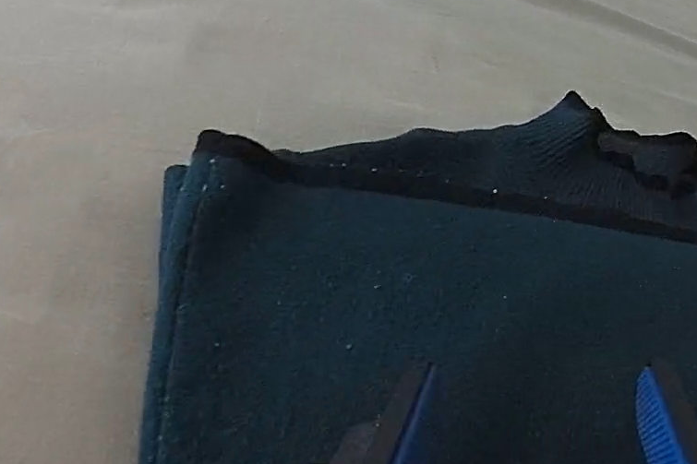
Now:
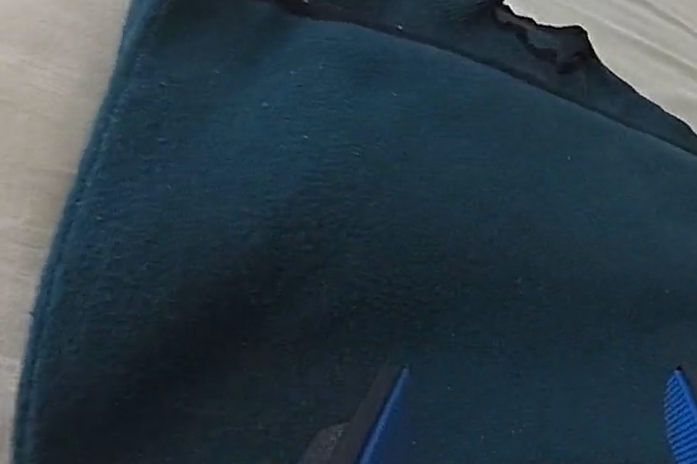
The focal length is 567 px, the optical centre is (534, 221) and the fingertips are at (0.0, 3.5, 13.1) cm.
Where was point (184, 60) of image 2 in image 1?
[234, 296]
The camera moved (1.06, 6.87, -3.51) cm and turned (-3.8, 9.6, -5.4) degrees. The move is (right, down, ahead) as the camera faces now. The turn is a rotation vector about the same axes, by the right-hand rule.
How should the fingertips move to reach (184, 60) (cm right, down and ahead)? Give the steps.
In image 1: (234, 296)
Lens distortion: too large to triangulate
Estimated depth ≈ 18.7 cm
Right of the camera ≈ -13.9 cm
Down from the camera ≈ -6.4 cm
From the fingertips = (right, down, depth) - fingertips = (-13.9, -6.4, 18.7) - (0.0, 3.5, 13.1) = (-13.9, -9.9, 5.6) cm
Between the fingers? no
